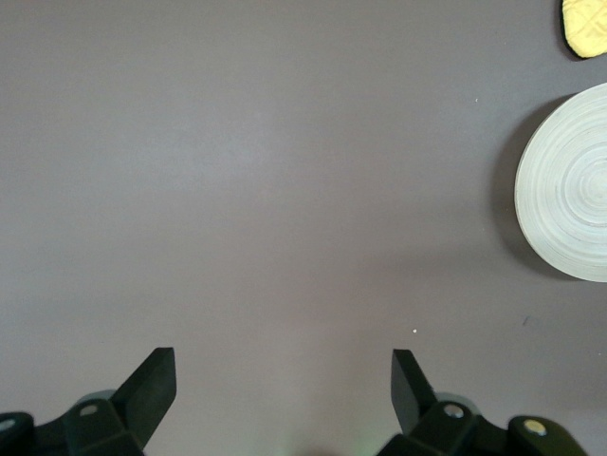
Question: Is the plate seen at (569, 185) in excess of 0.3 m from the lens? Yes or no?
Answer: yes

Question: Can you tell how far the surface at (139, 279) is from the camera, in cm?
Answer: 65.8 cm

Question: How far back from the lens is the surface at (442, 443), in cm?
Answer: 9.2 cm

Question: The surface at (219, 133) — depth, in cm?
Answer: 60.8 cm

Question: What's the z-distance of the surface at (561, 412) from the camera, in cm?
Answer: 64.4 cm

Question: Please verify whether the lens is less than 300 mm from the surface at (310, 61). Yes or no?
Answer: no

